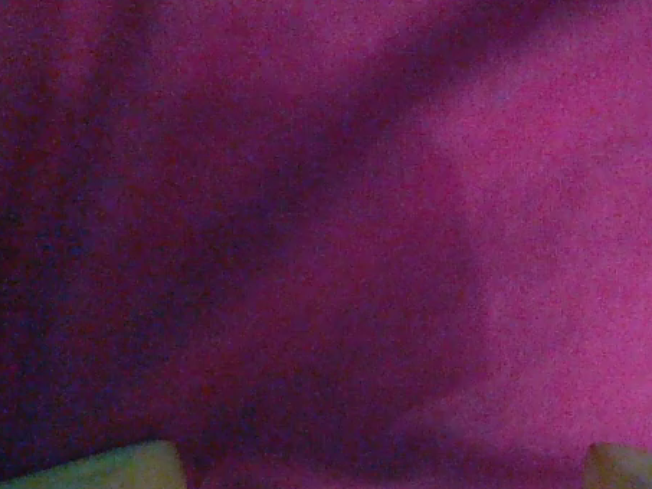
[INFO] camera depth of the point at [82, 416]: 8.8 cm
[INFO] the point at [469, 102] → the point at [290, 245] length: 4.0 cm
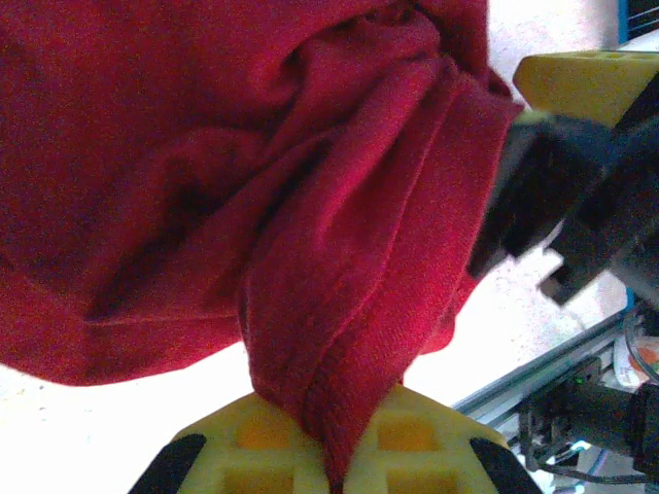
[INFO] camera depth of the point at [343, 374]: 6.6 cm
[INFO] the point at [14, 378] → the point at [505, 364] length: 36.3 cm
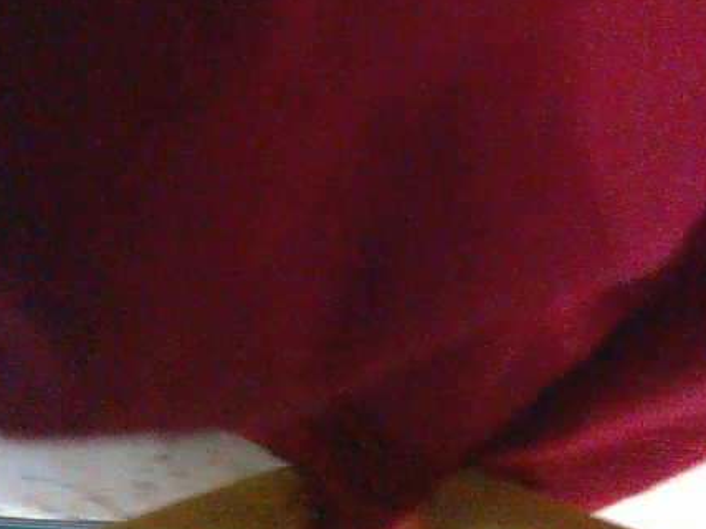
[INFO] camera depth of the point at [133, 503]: 9.0 cm
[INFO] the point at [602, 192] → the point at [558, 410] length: 3.1 cm
